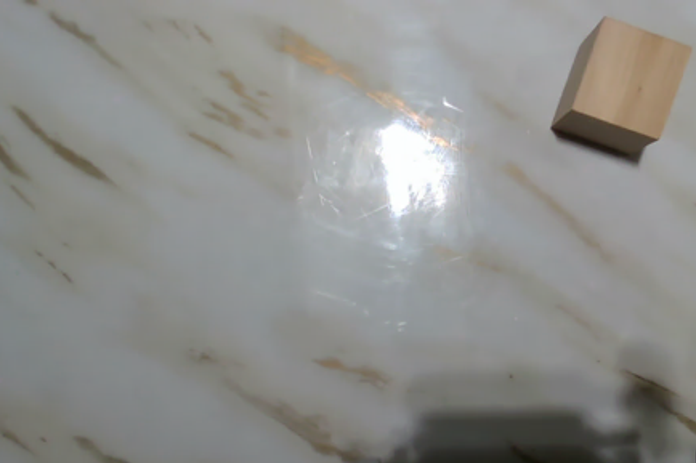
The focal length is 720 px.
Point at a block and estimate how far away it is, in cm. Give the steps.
Pixel: (631, 63)
Opposite edges: (572, 70), (670, 105)
Span in the image = sqrt((670 - 572)^2 + (105 - 70)^2) = 104 px
True span: about 5.5 cm
Depth = focal length * true span / span in the image = 720 * 5.5 / 104 = 38.1 cm
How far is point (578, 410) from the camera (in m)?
0.425
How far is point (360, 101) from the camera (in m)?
0.422
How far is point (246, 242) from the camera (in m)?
0.424
